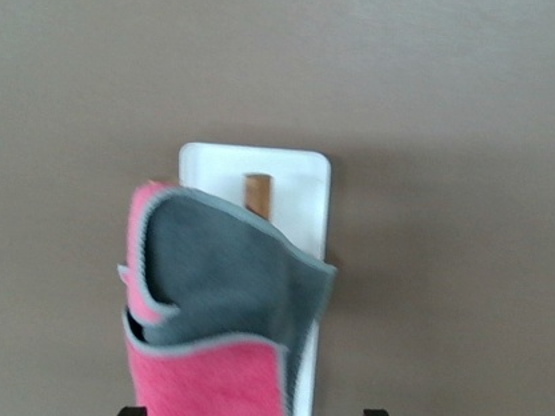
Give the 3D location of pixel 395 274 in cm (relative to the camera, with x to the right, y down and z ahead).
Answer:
(8.6, 4.9, 37.5)

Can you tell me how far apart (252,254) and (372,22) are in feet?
0.570

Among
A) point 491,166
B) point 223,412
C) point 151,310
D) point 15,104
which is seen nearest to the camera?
point 151,310

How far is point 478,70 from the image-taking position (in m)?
0.331

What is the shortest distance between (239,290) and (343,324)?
14.8 cm

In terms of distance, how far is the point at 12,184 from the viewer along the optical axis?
40.9cm

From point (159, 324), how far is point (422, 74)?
0.226 metres

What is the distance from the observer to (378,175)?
359 millimetres

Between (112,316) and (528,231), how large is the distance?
0.327 metres

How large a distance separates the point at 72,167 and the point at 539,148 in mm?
333

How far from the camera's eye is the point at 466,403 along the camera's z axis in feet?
1.284

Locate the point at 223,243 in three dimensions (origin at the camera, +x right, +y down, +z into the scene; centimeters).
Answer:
(-2.7, 1.8, 26.1)

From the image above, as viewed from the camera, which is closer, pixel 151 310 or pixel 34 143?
pixel 151 310

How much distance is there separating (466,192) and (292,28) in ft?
0.526

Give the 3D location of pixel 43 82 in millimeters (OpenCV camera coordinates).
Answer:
(-171, -92, 383)

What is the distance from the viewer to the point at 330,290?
387 mm

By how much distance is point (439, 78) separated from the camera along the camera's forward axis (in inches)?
13.26

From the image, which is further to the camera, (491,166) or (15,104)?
(15,104)

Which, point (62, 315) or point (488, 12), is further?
point (62, 315)

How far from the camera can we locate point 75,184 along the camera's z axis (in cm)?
40.0

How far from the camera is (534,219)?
13.72 inches

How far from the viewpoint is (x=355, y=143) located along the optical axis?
1.169 ft

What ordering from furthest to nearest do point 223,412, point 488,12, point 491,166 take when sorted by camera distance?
point 491,166
point 488,12
point 223,412
